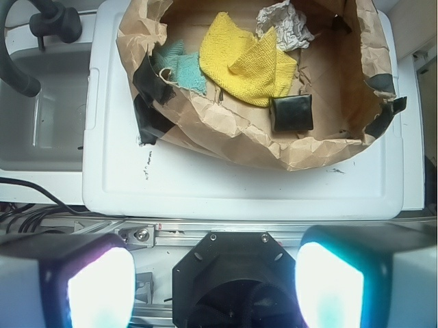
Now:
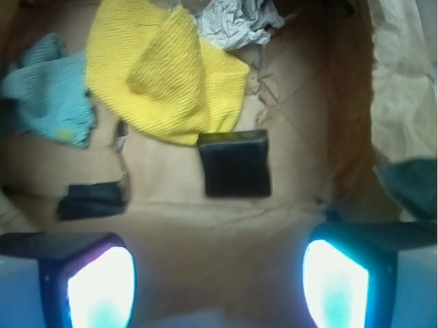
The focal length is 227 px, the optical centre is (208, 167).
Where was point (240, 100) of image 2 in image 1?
[291, 79]
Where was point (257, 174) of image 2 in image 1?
[305, 116]
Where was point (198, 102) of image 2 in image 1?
[272, 76]
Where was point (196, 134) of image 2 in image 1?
[267, 98]
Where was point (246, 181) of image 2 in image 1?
[299, 120]
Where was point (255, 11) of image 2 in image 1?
[299, 32]
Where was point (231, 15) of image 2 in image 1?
[289, 33]
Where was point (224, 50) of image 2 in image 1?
[284, 51]
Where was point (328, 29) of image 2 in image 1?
[336, 42]
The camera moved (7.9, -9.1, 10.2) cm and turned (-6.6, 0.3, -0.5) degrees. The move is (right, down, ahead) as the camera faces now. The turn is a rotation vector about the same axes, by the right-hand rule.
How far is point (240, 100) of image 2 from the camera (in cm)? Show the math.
Match in image 1: (291, 79)
Lens distortion: small
Corrected for the turn = (291, 79) rotated by (6.6, -0.3, 0.5) degrees = (295, 48)
Disparity in x = 295 - 240 = 55 px
Pixels from centre = 295 - 208 = 87 px
Depth = (focal length × move right - pixels from centre × move ahead) / disparity = (227 × 7.9 - 87 × 10.2) / 55 = (1793.3 - 887.4) / 55 = 905.9 / 55 = 16.5 cm
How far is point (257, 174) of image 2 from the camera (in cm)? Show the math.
Match in image 1: (305, 116)
Lens distortion: small
Corrected for the turn = (305, 116) rotated by (6.6, -0.3, 0.5) degrees = (307, 89)
Disparity in y = 89 - 174 = -85 px
Pixels from centre = 89 - 167 = -78 px
Depth = (focal length × move down - pixels from centre × move ahead) / disparity = (227 × (-9.1) - (-78) × 10.2) / (-85) = (-2065.7 - (-795.6)) / (-85) = -1270.1 / (-85) = 14.9 cm
